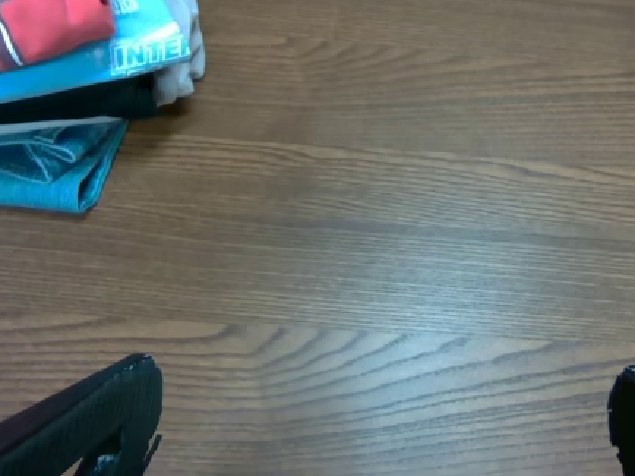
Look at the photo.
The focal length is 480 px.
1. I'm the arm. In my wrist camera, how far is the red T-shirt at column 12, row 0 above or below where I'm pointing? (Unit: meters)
up: 0.064
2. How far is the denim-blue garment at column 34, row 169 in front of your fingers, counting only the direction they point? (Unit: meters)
0.264
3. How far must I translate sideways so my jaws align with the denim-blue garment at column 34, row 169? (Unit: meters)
left: 0.270
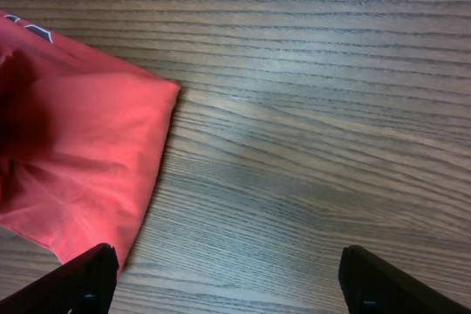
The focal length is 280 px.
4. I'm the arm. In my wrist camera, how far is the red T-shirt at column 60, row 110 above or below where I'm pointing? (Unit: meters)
up: 0.008
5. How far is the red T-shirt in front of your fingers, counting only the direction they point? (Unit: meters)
0.158
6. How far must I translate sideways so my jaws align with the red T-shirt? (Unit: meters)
left: 0.141
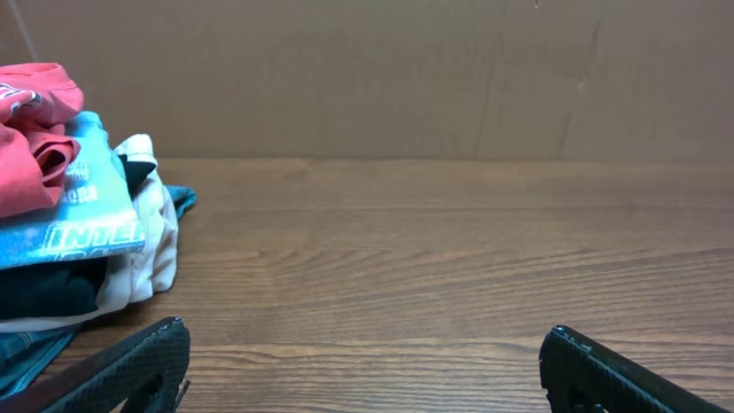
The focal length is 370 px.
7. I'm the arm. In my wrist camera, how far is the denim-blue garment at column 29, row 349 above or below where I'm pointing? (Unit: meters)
down: 0.131
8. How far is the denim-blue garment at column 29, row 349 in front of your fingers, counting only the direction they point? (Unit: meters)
0.117
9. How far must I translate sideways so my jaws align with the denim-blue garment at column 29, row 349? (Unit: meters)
left: 0.237
